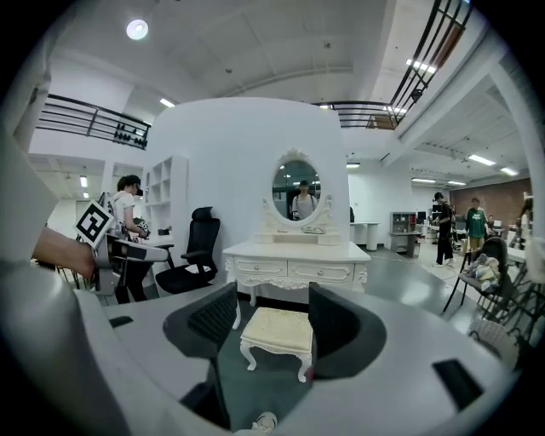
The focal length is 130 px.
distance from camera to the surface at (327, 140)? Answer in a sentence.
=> Measured from the camera, the surface at (327, 140) is 3.2 feet away.
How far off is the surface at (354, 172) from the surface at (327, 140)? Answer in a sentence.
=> The Euclidean distance from the surface at (327, 140) to the surface at (354, 172) measures 9.9 feet.
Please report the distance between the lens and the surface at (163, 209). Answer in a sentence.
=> From where the picture was taken, the surface at (163, 209) is about 5.2 feet away.
